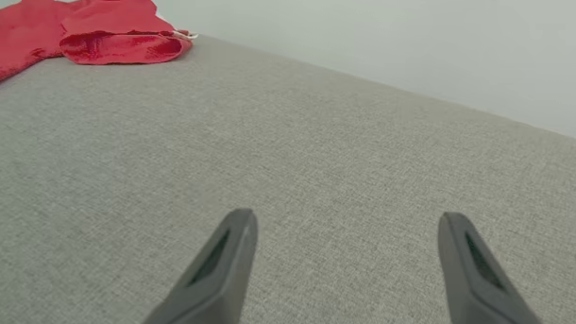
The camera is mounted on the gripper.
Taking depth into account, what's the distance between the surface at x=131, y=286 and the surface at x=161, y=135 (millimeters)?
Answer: ~133 mm
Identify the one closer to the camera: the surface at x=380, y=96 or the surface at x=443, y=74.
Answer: Pretty sure it's the surface at x=380, y=96.
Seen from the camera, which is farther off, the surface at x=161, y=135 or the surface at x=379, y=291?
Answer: The surface at x=161, y=135, it's more distant.
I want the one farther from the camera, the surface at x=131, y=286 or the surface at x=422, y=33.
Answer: My answer is the surface at x=422, y=33.
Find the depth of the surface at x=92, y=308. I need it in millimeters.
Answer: About 205 mm from the camera.
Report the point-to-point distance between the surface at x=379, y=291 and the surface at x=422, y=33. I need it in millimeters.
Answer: I'd say 463 mm.
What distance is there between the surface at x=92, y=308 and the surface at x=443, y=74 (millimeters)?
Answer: roughly 506 mm
